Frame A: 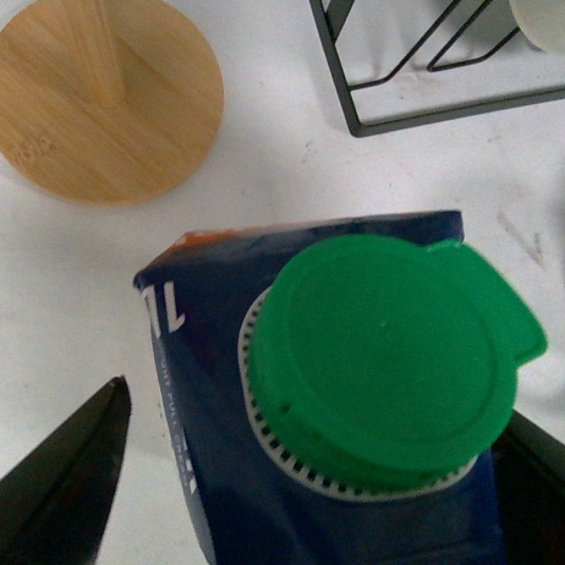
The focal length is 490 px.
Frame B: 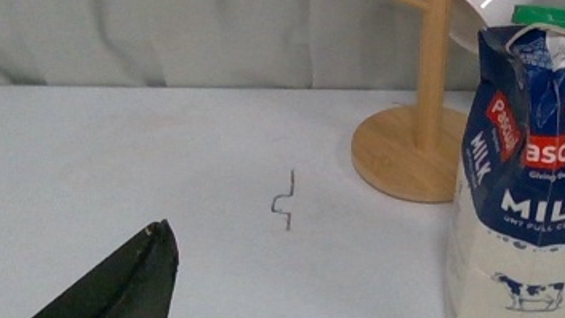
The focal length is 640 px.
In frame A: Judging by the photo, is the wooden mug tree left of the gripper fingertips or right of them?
Left
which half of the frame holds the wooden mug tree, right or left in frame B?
Right
